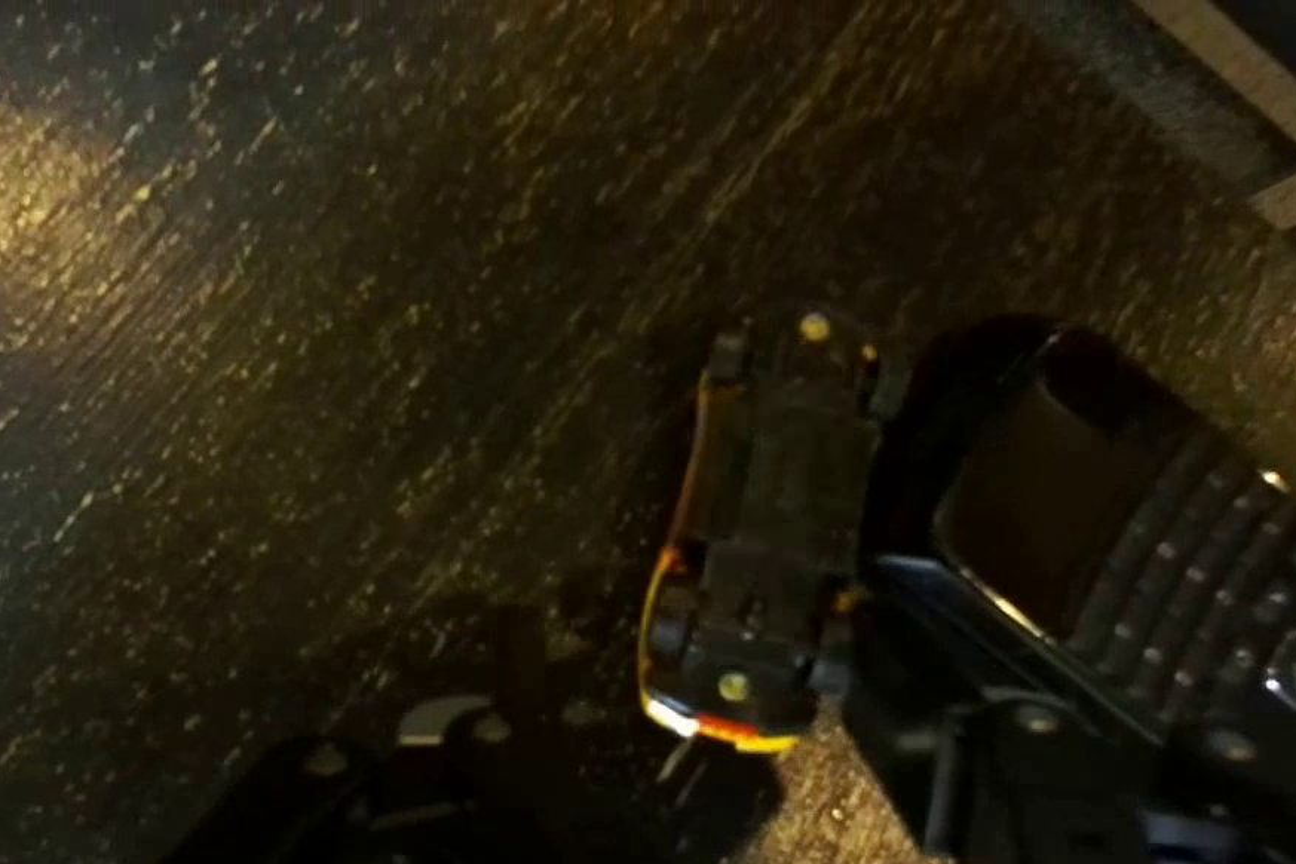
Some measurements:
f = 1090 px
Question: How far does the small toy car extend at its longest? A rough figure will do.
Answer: Roughly 7 centimeters

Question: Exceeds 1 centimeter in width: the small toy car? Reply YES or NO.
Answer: YES

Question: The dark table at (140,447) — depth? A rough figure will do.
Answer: Roughly 17 centimeters

